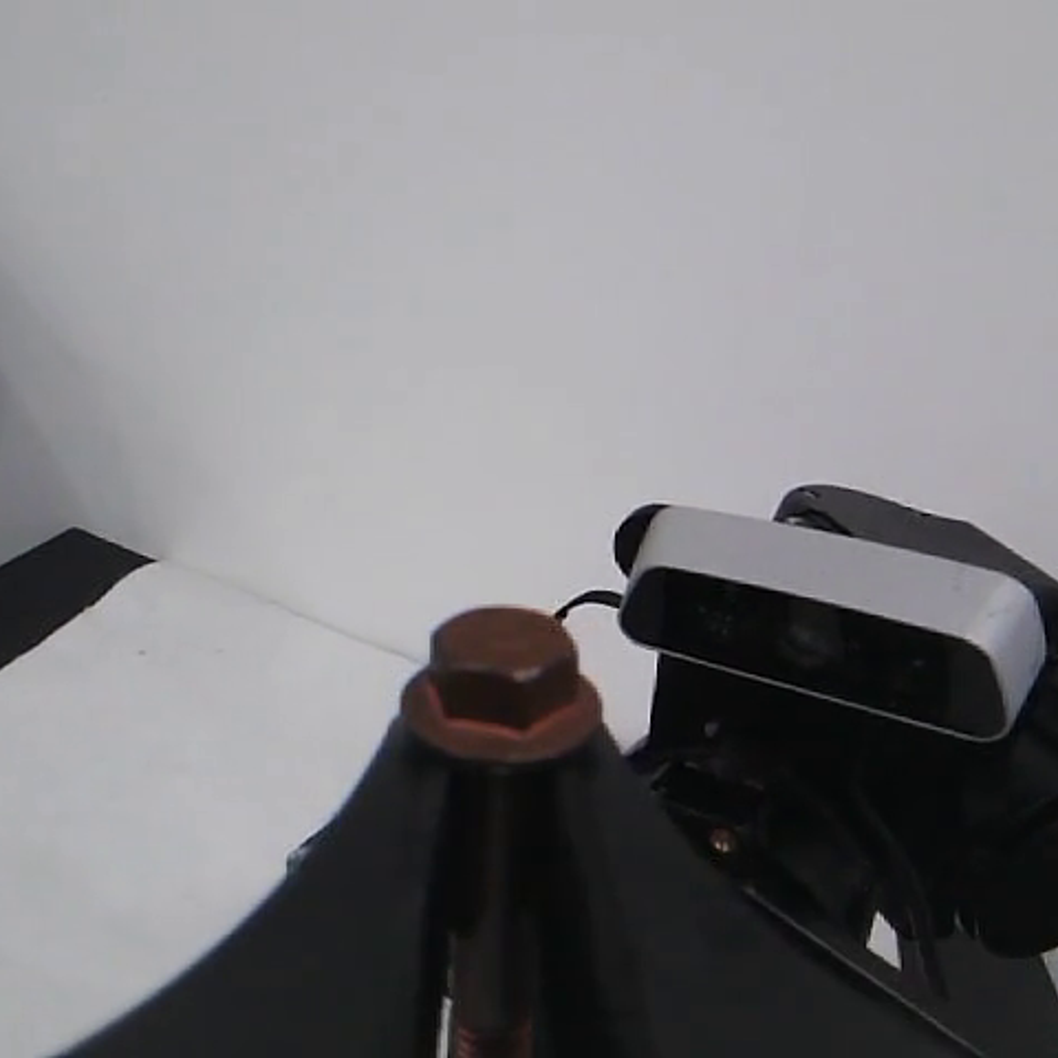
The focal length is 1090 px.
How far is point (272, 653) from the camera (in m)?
0.77
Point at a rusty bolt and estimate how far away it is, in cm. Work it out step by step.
Pixel: (501, 695)
Opposite edges: (411, 685), (589, 685)
Apparent span = 589 − 411 = 178 px
Real span ≈ 1.7 cm
Distance from the camera = focal length × real span ÷ apparent span = 1090 × 1.7 ÷ 178 = 10.4 cm
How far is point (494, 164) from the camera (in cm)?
64.0
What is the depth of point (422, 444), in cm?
72.7
